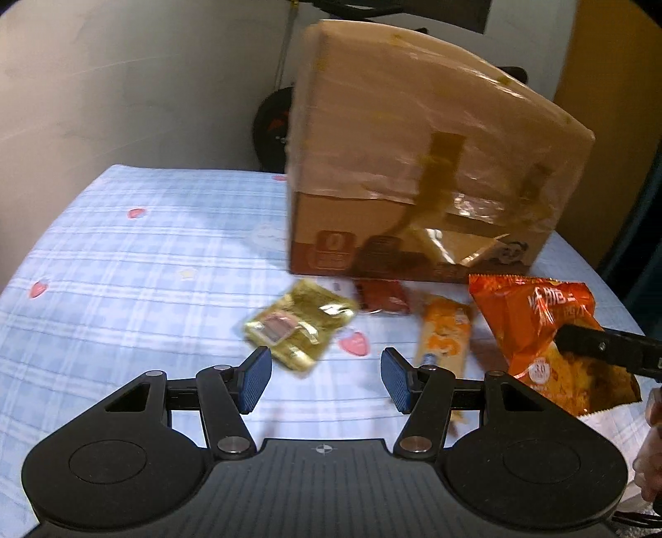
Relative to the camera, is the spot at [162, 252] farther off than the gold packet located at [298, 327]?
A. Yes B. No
A
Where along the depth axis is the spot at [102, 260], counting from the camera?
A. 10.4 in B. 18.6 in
A
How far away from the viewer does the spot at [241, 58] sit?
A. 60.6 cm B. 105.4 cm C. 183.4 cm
B
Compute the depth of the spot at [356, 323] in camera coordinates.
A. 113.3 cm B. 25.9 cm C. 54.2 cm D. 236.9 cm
B
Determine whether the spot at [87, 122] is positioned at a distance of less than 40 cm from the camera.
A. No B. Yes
A
